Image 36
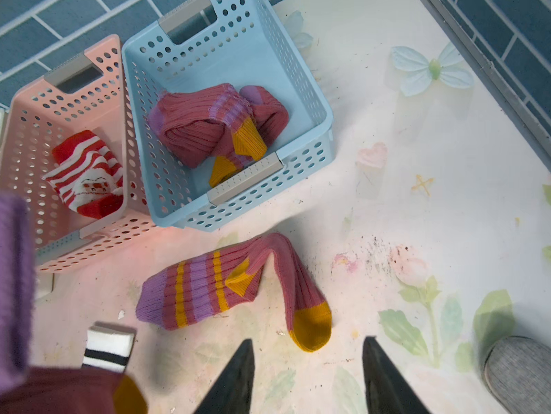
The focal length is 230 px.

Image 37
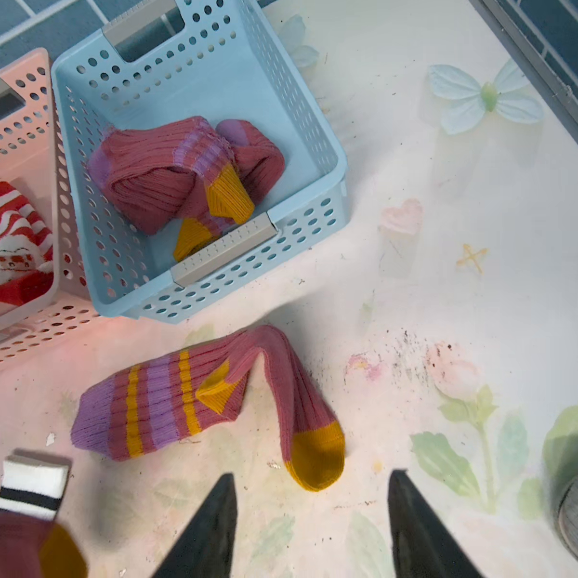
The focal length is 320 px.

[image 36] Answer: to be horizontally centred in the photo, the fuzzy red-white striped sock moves right.
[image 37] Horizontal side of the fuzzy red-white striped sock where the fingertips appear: right
